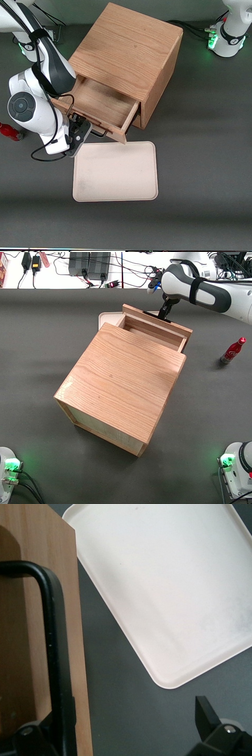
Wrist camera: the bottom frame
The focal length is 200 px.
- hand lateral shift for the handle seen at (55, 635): 1.6 inches to the left.
